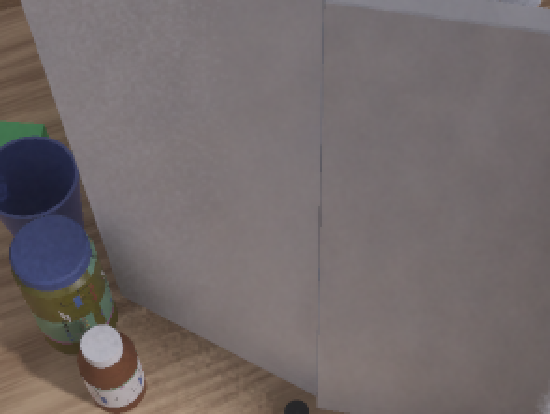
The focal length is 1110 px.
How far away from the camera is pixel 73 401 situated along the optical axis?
3.053 feet

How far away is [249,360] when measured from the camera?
941mm

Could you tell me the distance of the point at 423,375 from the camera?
2.675 ft

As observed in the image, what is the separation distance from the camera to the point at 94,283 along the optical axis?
2.855ft

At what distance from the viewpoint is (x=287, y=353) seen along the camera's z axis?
87.9 centimetres

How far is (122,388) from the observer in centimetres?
88.3

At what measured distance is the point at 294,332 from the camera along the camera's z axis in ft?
2.738

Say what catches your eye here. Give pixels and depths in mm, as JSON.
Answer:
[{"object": "bottle", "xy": [111, 369], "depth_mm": 861}, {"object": "cup", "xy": [32, 182], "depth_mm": 988}, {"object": "jar", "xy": [62, 281], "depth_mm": 836}]

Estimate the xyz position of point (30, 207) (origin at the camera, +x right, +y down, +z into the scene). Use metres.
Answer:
(-0.218, 0.000, 1.008)

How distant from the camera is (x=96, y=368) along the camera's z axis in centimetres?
86.0
